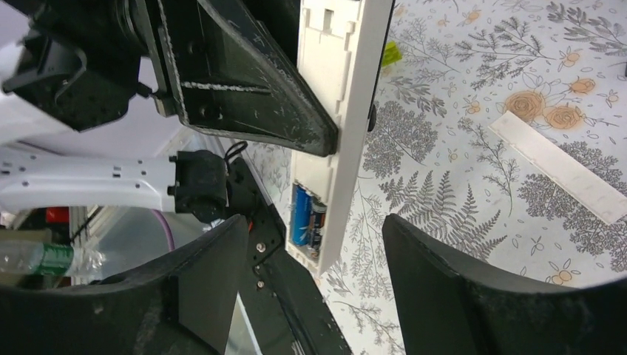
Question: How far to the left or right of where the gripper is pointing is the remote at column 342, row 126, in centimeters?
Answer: 1.1 to the right

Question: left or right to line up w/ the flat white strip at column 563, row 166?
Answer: right

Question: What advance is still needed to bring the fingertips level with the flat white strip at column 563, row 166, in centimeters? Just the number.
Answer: 13.7

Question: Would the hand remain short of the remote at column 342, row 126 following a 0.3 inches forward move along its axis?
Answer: yes

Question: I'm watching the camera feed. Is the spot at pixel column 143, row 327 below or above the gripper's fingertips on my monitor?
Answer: below

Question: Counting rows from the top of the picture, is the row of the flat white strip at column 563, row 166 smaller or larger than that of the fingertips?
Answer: smaller

